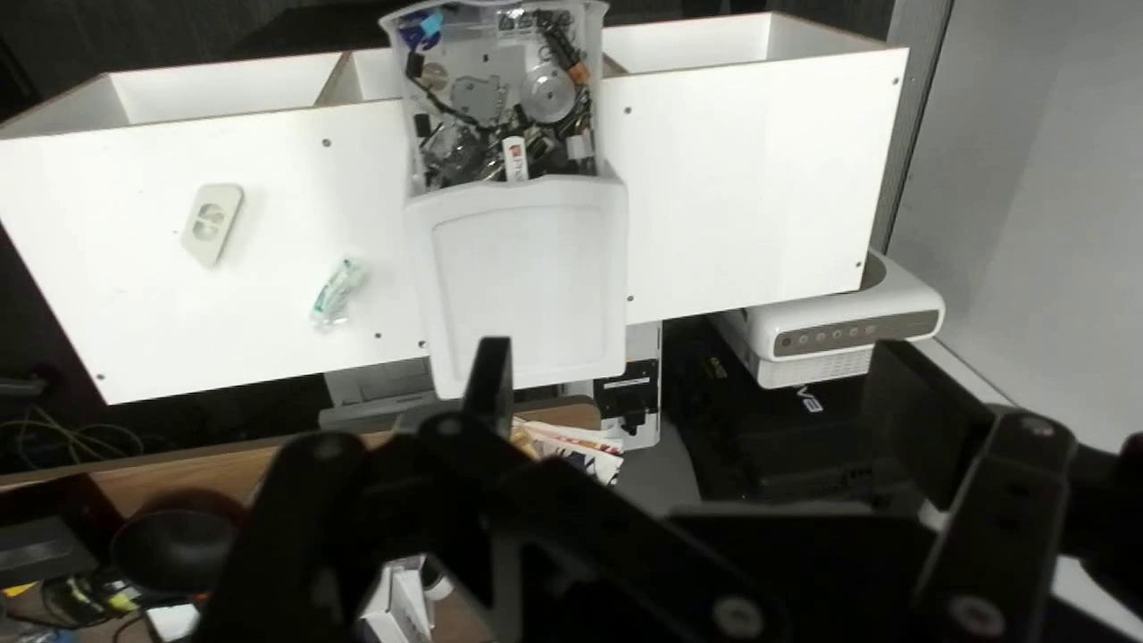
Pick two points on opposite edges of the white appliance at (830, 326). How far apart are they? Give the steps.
Physical span ≈ 38.1 cm
Edges: (743, 363), (928, 286)
Span in the image = √((928 - 743)² + (363 - 286)²) = 200 px
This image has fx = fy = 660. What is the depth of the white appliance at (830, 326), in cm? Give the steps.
Depth = focal length · physical span / span in the image = 660 · 38.1 / 200 = 125.7 cm
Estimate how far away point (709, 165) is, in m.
0.715
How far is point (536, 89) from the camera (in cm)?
51.6
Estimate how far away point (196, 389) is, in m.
0.732
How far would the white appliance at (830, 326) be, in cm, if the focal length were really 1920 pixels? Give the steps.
Depth = focal length · physical span / span in the image = 1920 · 38.1 / 200 = 365.8 cm
